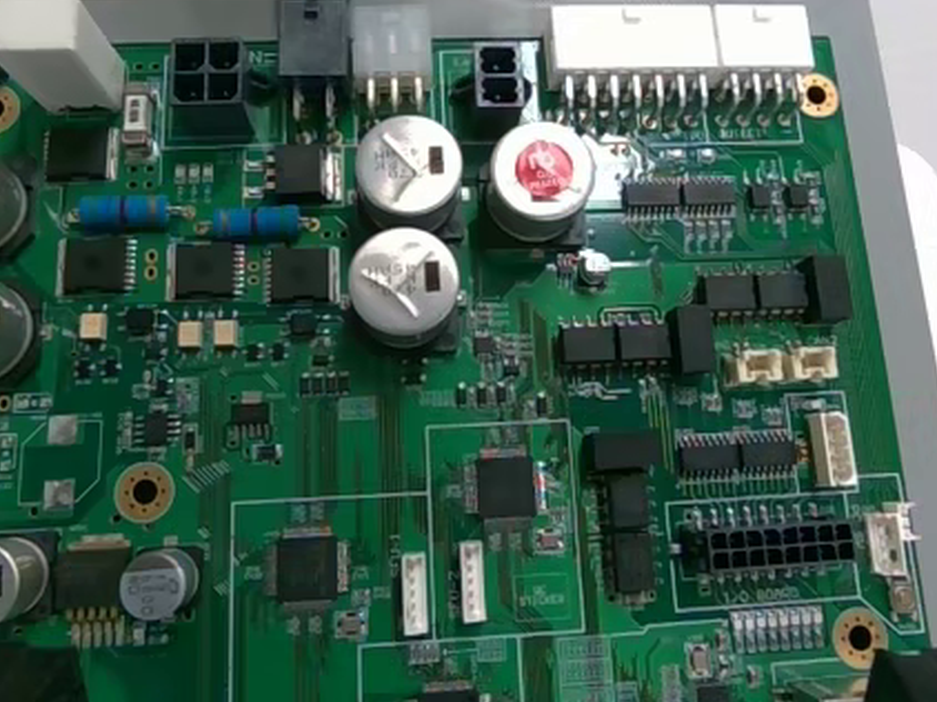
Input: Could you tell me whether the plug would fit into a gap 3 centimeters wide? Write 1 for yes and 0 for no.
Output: 1
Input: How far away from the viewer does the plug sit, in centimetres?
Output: Approx. 15.2 centimeters.
